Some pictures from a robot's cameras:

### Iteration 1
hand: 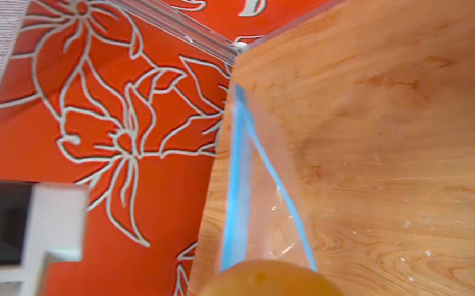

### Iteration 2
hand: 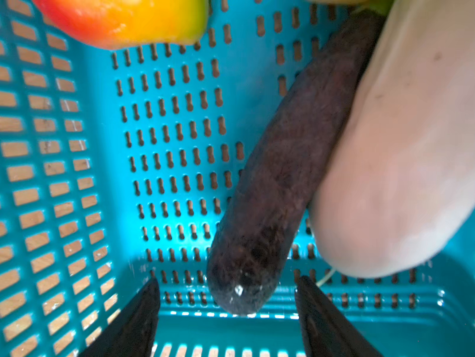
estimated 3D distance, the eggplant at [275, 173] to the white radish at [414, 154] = 1.8 inches
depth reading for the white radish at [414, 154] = 2.7 inches
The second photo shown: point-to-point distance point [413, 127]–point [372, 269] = 2.1 inches
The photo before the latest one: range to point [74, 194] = 6.4 inches
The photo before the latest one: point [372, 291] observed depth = 13.7 inches
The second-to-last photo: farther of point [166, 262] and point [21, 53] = point [166, 262]
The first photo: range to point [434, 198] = 12.4 inches
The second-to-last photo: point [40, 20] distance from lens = 24.7 inches
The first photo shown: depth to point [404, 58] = 15.2 inches
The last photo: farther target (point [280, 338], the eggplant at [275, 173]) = point [280, 338]
